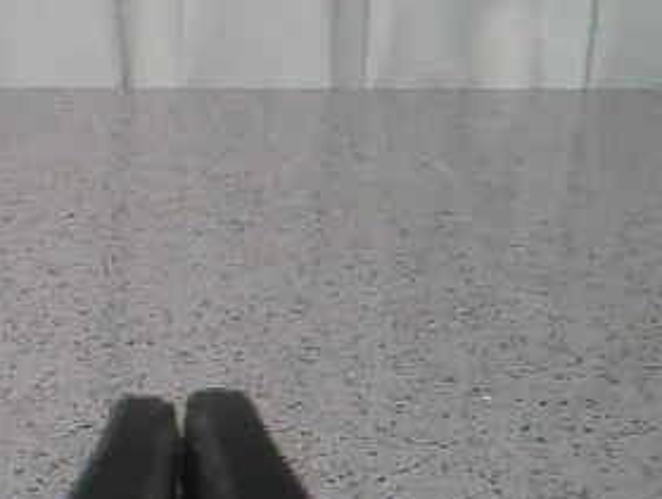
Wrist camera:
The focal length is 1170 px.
> Give an estimate of the distance between the speckled grey countertop seen at [513, 371] and the spot at [463, 478].
Roughly 7.2 cm.
> Which has the lower depth value, the spot at [88, 329] or the spot at [525, 67]?
The spot at [88, 329] is closer.
> Where along the depth axis is the speckled grey countertop seen at [513, 371], counting from the camera?
42.4 cm, roughly.
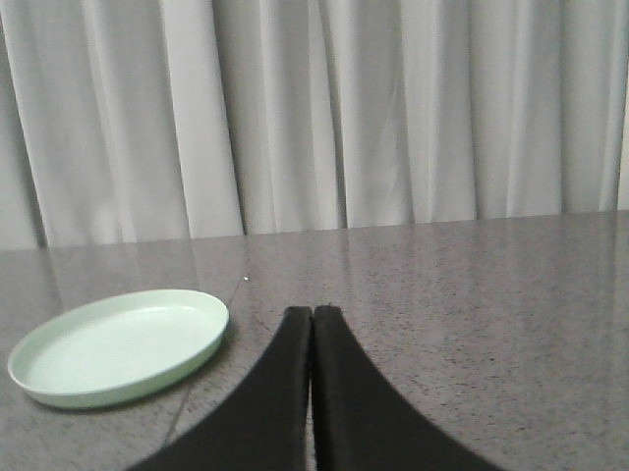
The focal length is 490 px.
> Give an estimate of the distance between the plate seen at [118, 344] and the spot at [607, 56].
Roughly 77.2 cm.
> Which has the lower depth value, the plate seen at [118, 344] or the spot at [391, 289]?
The plate seen at [118, 344] is closer.
> Where along the depth axis is the spot at [490, 88], counting from the camera?
76.7 cm, roughly.
